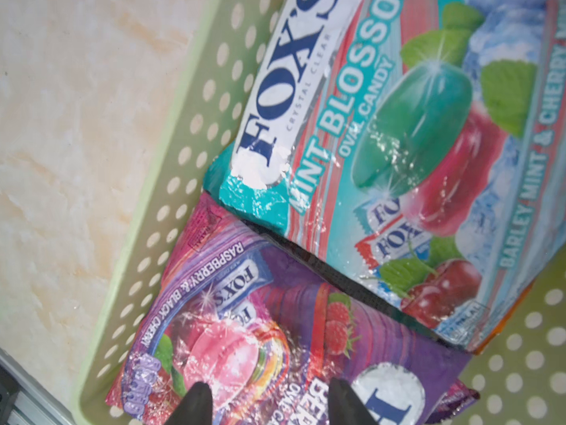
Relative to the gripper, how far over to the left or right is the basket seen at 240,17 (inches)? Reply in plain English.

0.6 inches to the left, more or less.

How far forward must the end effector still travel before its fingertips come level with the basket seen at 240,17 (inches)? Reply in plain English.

The basket seen at 240,17: 3.3 inches.

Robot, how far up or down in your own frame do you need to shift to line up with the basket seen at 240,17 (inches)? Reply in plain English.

Moving 4.5 inches up aligns it.

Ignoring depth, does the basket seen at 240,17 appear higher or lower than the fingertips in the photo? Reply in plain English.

In the photo, the basket seen at 240,17 appears higher than the fingertips.

